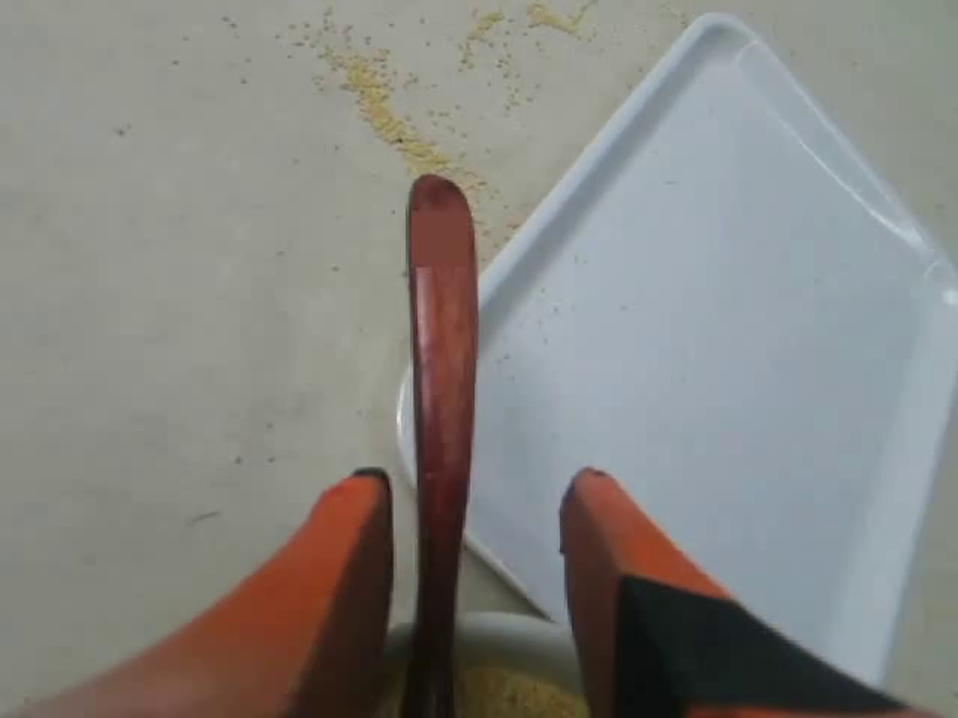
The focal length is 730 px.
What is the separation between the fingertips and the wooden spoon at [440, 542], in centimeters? Looks like 1.9 cm.
